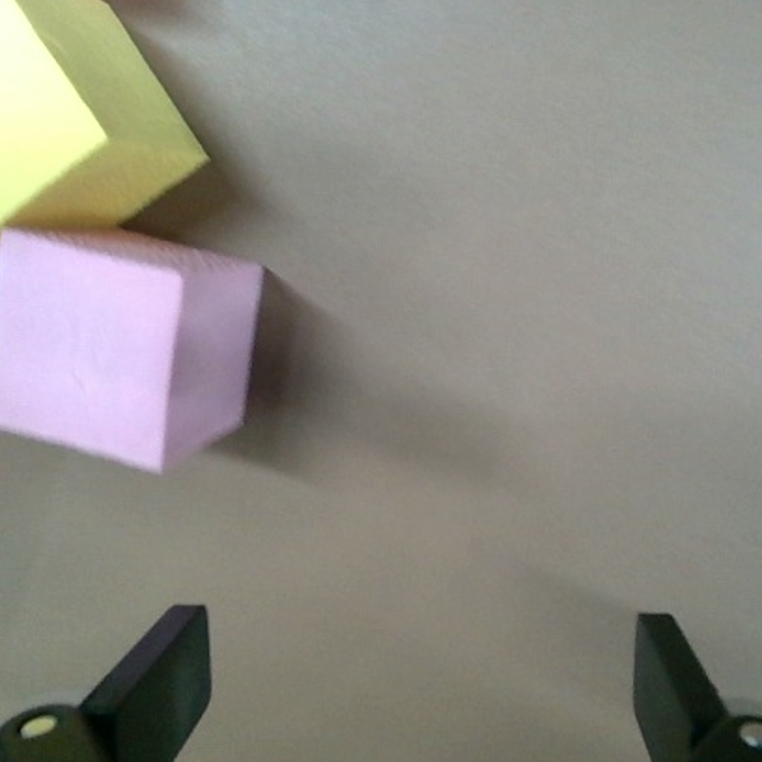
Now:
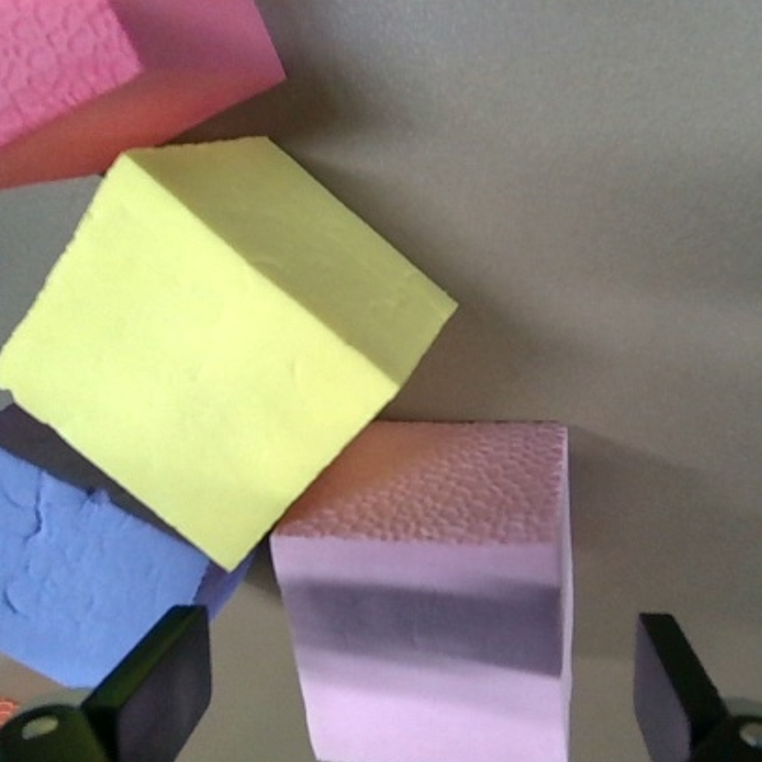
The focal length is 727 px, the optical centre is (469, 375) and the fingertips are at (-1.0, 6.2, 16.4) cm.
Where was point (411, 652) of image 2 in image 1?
[75, 343]
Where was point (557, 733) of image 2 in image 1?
[159, 428]
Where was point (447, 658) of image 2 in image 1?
[98, 353]
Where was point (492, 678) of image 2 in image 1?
[125, 377]
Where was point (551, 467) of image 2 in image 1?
[225, 267]
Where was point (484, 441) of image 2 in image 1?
[196, 252]
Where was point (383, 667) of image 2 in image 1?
[53, 351]
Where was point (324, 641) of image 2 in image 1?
[17, 321]
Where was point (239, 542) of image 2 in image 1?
out of view
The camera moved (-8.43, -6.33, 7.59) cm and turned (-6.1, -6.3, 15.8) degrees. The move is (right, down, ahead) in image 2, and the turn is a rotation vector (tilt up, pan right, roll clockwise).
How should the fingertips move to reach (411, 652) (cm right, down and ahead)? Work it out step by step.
Same point in image 1: (75, 343)
Lens distortion: small
Without the rotation = (75, 343) rotated by (6.1, 6.3, -15.8) degrees = (167, 363)
Disparity in y = 363 − 652 = -289 px
Pixels from centre = 363 − 375 = -12 px
Depth = (focal length × move down − pixels from centre × move ahead) ÷ disparity = (727 × (-6.33) − (-12) × 7.59) ÷ (-289) = (-4601.91 − (-91.08)) ÷ (-289) = -4510.83 ÷ (-289) = 15.6 cm
Right of the camera = (x − centre x) × depth ÷ focal length = (411 − 469) × 15.6 ÷ 727 = -1.2 cm
Down from the camera = (y − centre y) × depth ÷ focal length = (652 − 375) × 15.6 ÷ 727 = 5.9 cm
Offset = (right, down, depth) − fingertips = (-1.2, 5.9, 15.6) − (-1.0, 6.2, 16.4) = (-0.2, -0.3, -0.8) cm
Is that point where the fingertips would close? yes
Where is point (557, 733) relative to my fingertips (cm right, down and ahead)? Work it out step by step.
Same point in image 1: (159, 428)
Lens distortion: small
Without the rotation = (159, 428) rotated by (6.1, 6.3, -15.8) degrees = (265, 419)
Disparity in y = 419 − 733 = -314 px
Pixels from centre = 419 − 375 = 44 px
Depth = (focal length × move down − pixels from centre × move ahead) ÷ disparity = (727 × (-6.33) − 44 × 7.59) ÷ (-314) = (-4601.91 − 333.96) ÷ (-314) = -4935.87 ÷ (-314) = 15.7 cm
Right of the camera = (x − centre x) × depth ÷ focal length = (557 − 469) × 15.7 ÷ 727 = 1.9 cm
Down from the camera = (y − centre y) × depth ÷ focal length = (733 − 375) × 15.7 ÷ 727 = 7.7 cm
Offset = (right, down, depth) − fingertips = (1.9, 7.7, 15.7) − (-1.0, 6.2, 16.4) = (2.9, 1.5, -0.7) cm
Is that point where the fingertips would close? maybe
